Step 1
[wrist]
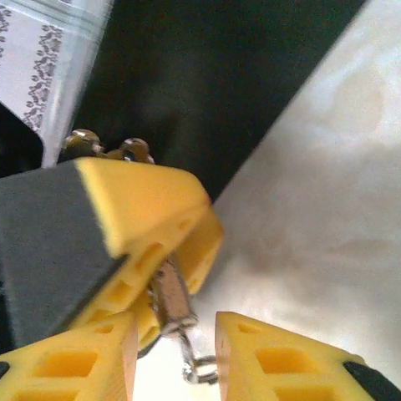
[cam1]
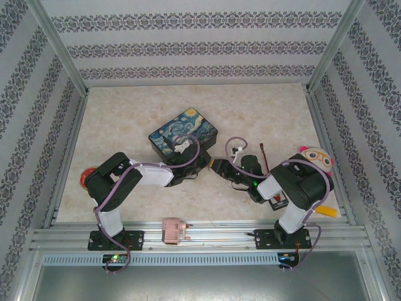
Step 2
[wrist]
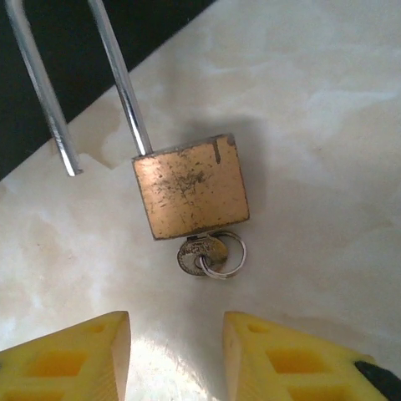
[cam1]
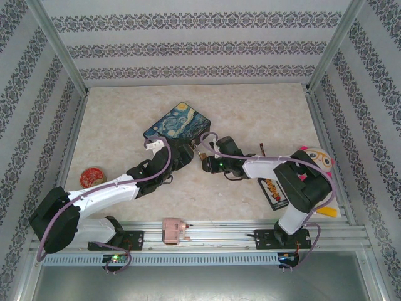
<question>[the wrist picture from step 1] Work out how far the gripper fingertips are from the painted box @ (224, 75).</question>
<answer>The painted box @ (224, 75) is 3.7 inches away.</answer>
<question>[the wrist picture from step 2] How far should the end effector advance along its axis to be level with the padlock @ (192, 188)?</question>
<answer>0.7 inches from the fingertips.</answer>
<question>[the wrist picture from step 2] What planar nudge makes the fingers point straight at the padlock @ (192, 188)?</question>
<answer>The offset is 0.2 inches to the right and 1.4 inches up.</answer>
